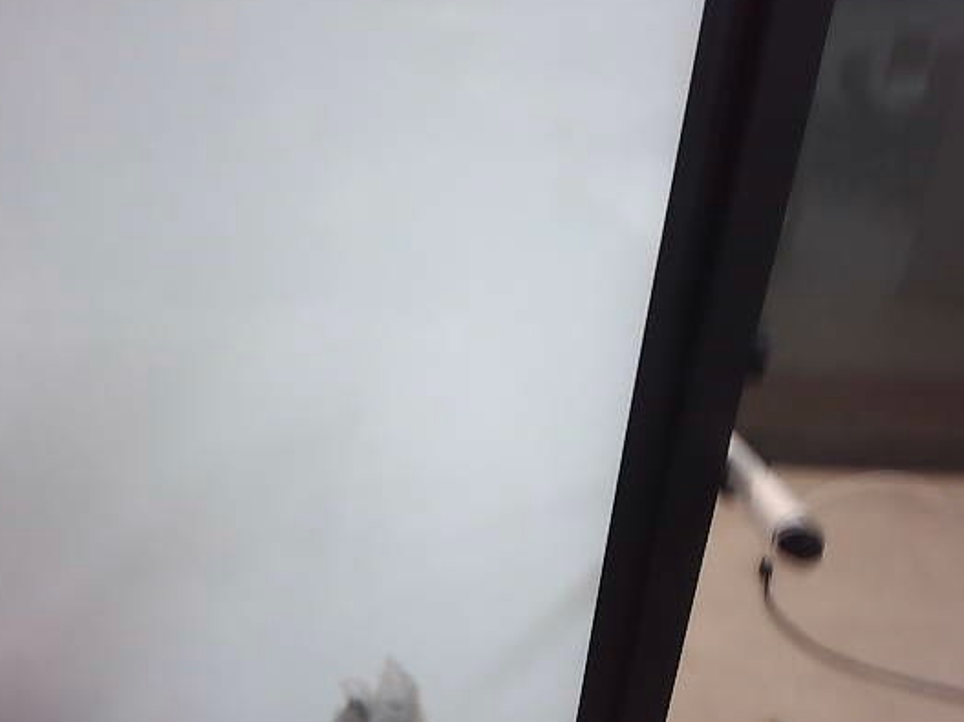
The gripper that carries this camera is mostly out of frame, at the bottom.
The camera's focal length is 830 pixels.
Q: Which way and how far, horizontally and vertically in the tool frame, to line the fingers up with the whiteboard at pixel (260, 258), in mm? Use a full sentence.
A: You'd move 64 millimetres to the left and 32 millimetres down.
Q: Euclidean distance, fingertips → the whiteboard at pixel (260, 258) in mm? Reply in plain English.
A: Distance from the fingertips to the whiteboard at pixel (260, 258): 226 millimetres.
